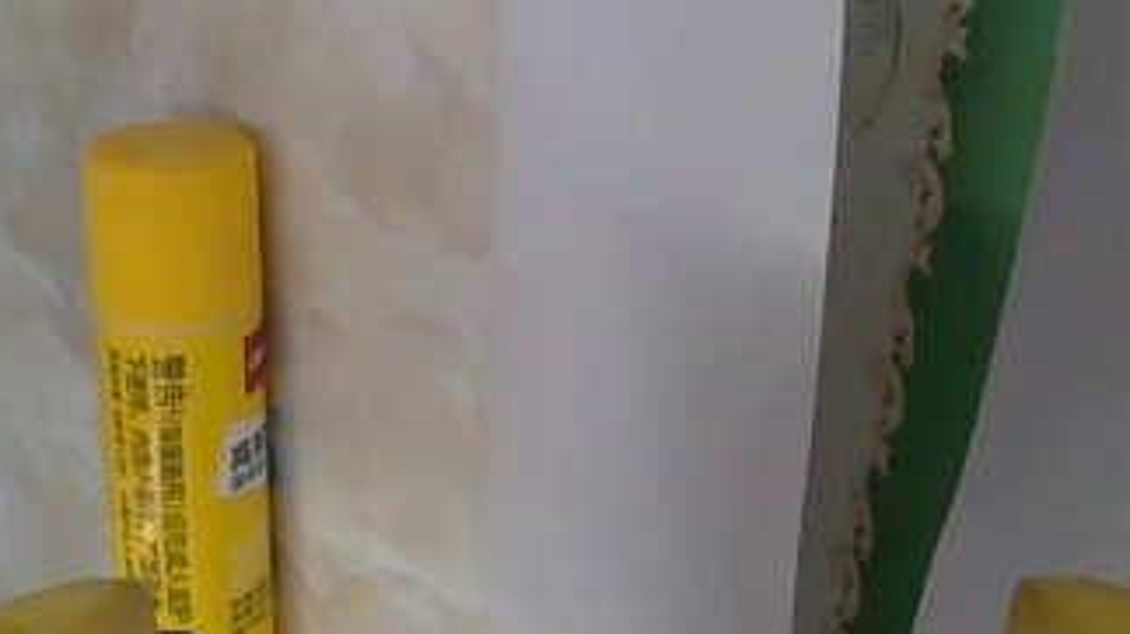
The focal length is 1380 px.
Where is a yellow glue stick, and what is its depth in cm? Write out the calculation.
Pixel: (173, 190)
Edge pixels: (106, 429), (263, 422)
Apparent size = sqrt((263 - 106)^2 + (429 - 422)^2) = 157 px
True size: about 2.3 cm
Distance = focal length * true size / apparent size = 1380 * 2.3 / 157 = 20.2 cm
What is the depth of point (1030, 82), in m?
0.100
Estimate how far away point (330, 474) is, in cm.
21.4
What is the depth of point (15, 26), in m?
0.268
